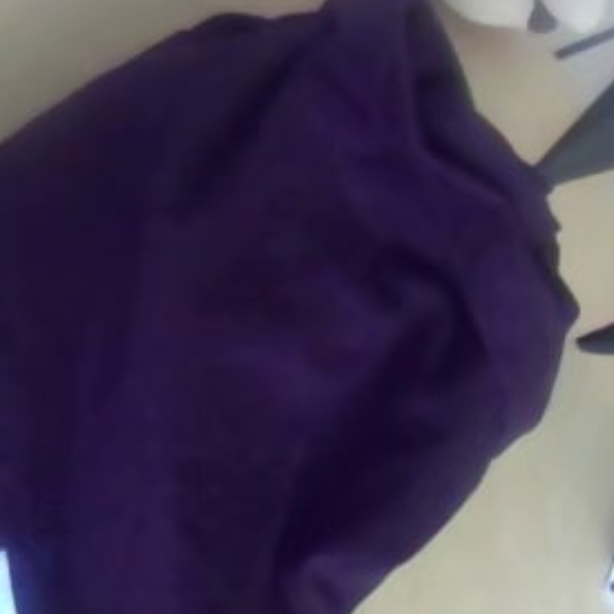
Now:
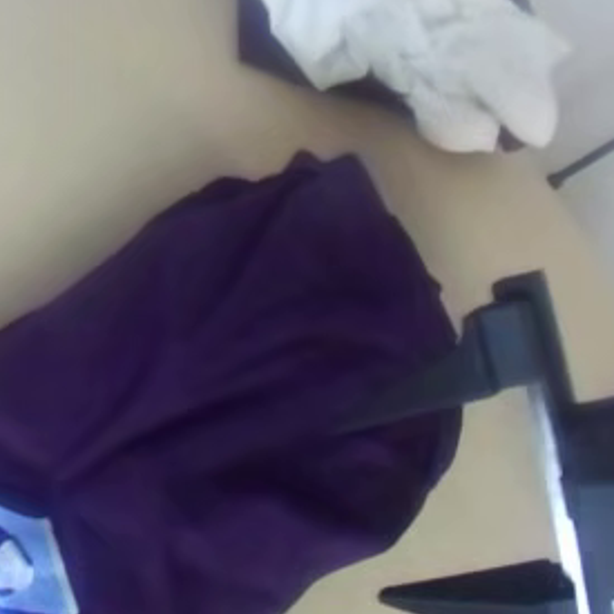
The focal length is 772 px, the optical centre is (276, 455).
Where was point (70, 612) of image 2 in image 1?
out of view
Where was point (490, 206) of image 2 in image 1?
[513, 93]
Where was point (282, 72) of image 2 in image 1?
out of view
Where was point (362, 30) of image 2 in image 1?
out of view
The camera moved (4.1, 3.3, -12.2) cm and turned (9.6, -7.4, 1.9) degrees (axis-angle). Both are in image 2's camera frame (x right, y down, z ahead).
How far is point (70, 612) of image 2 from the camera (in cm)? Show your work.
Match in image 1: out of view, so can't triangulate
Depth by eye ~ 31.2 cm
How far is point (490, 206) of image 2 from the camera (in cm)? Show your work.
Match in image 1: (513, 93)
Lens distortion: too large to triangulate
Depth by eye ~ 62.0 cm
